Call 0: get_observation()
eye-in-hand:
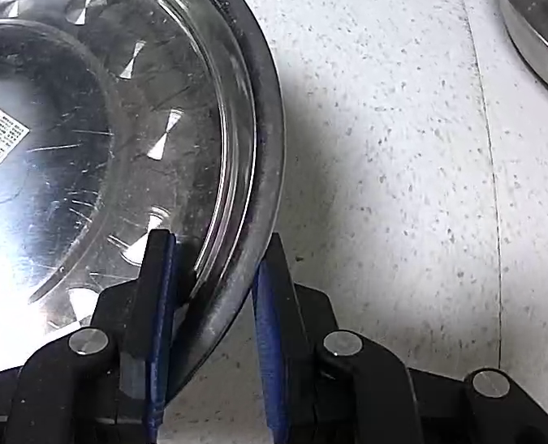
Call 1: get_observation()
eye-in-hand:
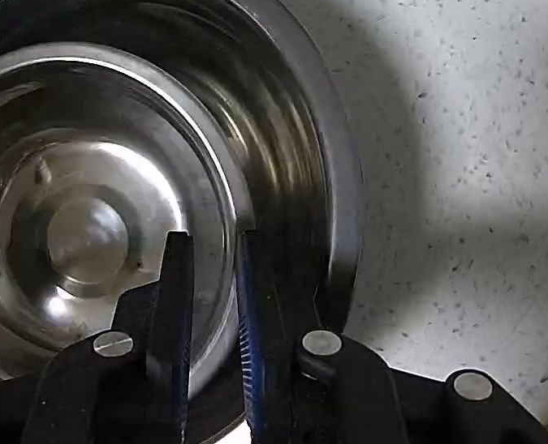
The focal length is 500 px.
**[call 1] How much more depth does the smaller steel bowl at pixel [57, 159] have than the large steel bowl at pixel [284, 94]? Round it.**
around 1in

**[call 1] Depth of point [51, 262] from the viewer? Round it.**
around 6in

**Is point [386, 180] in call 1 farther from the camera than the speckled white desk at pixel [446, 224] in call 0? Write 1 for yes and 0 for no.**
0

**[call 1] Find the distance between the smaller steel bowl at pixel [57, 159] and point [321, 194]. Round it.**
around 4in

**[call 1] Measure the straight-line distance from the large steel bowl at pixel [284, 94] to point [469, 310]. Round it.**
around 4in

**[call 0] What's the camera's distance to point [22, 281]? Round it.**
around 5in

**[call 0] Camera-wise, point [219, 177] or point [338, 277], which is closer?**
point [219, 177]

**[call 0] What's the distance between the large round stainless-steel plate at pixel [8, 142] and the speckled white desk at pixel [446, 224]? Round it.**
around 7in

